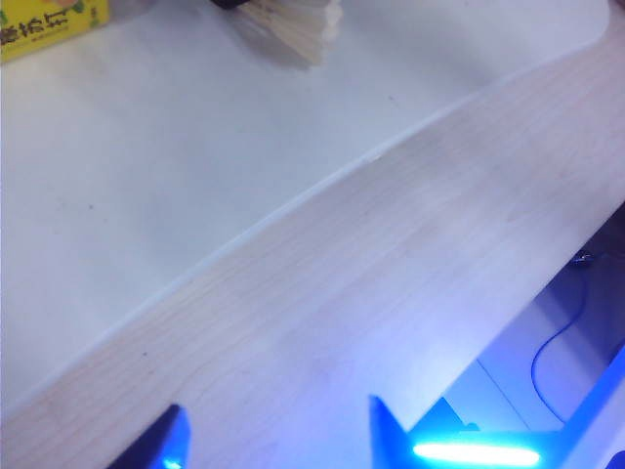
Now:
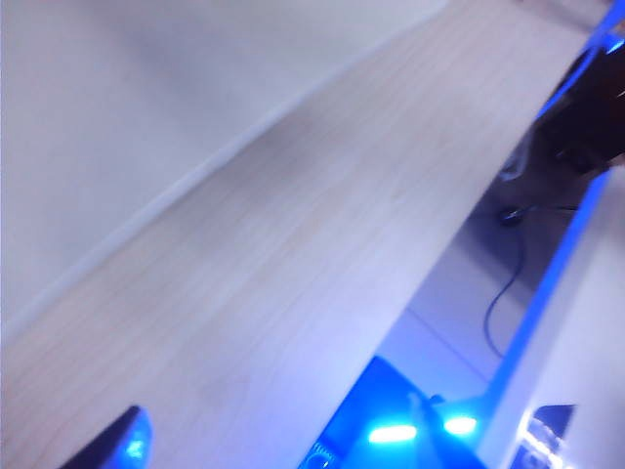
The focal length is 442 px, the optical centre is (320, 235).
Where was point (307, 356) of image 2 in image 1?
[407, 357]
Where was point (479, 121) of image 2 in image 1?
[600, 160]
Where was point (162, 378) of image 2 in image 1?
[279, 348]
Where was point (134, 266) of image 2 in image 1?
[268, 241]
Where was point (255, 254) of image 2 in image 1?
[373, 251]
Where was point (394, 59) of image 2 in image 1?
[526, 85]
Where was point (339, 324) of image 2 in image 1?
[440, 334]
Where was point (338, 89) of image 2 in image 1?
[469, 106]
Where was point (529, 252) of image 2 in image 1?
[592, 300]
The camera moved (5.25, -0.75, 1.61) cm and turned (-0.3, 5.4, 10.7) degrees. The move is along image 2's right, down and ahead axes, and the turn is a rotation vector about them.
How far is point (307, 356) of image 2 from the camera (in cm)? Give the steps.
Match in image 1: (407, 357)
Lens distortion: small
With the camera's turn undone = (407, 357) rotated by (0.3, -5.4, -10.7) degrees = (385, 338)
Parallax in x = 385 - 307 = 78 px
Pixels from centre = 385 - 320 = 65 px
Depth = (focal length * move right - pixels from centre * move ahead) / parallax = (442 * 5.25 - 65 * 1.61) / 78 = (2320.5 - 104.65) / 78 = 2215.85 / 78 = 28.4 cm
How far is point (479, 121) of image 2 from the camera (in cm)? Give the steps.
Match in image 1: (600, 160)
Lens distortion: small
With the camera's turn undone = (600, 160) rotated by (0.3, -5.4, -10.7) degrees = (528, 117)
Parallax in x = 528 - 479 = 49 px
Pixels from centre = 528 - 320 = 208 px
Depth = (focal length * move right - pixels from centre * move ahead) / parallax = (442 * 5.25 - 208 * 1.61) / 49 = (2320.5 - 334.88) / 49 = 1985.62 / 49 = 40.5 cm
